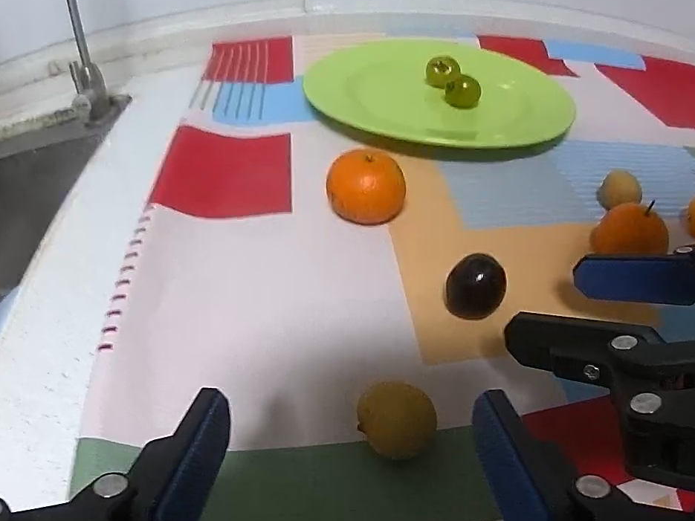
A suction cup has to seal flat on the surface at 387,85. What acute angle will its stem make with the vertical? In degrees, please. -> 4
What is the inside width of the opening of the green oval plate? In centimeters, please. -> 19
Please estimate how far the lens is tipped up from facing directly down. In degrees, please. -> 46
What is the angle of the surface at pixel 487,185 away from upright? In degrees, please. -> 90
